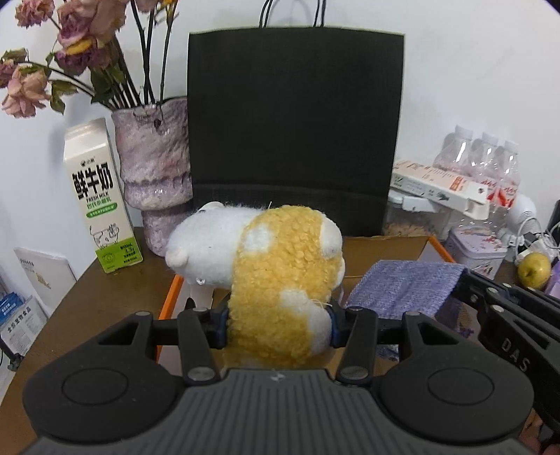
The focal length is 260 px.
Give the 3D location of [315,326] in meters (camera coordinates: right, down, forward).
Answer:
(0.015, 0.039, 0.103)

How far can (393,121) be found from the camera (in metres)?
0.255

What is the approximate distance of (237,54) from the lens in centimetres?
24.5

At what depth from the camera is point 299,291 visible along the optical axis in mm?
113

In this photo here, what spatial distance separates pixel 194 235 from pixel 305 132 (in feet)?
0.653

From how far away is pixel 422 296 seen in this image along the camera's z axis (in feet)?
0.468

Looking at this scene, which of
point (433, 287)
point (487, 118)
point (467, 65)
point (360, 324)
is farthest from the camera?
point (487, 118)

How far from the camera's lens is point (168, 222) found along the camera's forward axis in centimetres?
37.1

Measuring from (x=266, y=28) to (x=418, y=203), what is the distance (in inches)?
11.26

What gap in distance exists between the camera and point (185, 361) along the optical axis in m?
0.064

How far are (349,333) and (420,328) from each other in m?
0.030

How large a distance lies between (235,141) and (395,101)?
19.4cm

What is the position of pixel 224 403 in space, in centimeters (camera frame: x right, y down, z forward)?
(-1.2, 3.8, 4.8)

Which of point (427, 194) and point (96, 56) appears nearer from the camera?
point (96, 56)

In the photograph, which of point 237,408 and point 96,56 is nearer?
point 237,408

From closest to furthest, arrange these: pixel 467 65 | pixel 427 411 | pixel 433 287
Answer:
pixel 427 411
pixel 433 287
pixel 467 65

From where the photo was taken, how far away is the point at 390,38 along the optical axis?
0.203 metres

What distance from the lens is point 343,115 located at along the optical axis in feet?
0.873

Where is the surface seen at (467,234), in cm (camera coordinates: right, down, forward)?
(31.1, 0.3, 34.9)

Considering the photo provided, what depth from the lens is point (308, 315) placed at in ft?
0.346

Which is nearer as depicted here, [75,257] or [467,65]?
[467,65]

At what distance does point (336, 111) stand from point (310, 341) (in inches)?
9.84

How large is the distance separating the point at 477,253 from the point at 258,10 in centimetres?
49.5
